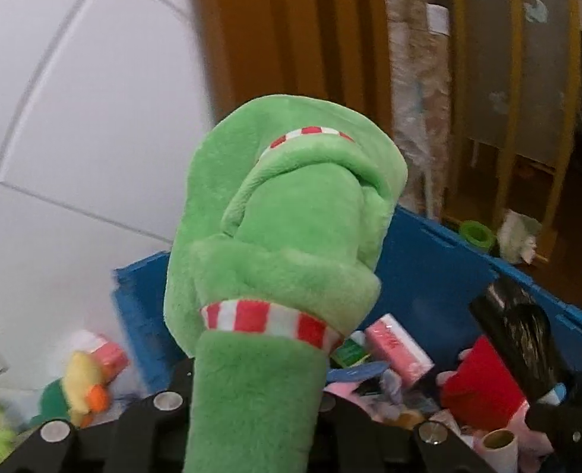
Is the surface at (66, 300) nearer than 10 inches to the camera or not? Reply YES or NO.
NO

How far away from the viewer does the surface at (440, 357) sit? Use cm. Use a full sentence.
The surface at (440, 357) appears at a camera distance of 52.2 centimetres.

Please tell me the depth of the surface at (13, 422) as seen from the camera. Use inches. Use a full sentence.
Looking through the camera, the surface at (13, 422) is about 18.1 inches away.

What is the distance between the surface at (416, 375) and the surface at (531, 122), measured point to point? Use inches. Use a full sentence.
The real-world distance between the surface at (416, 375) and the surface at (531, 122) is approximately 41.1 inches.

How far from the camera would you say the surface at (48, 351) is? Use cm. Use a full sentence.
The surface at (48, 351) is at a depth of 59.8 centimetres.

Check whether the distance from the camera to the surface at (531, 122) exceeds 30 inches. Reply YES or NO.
YES

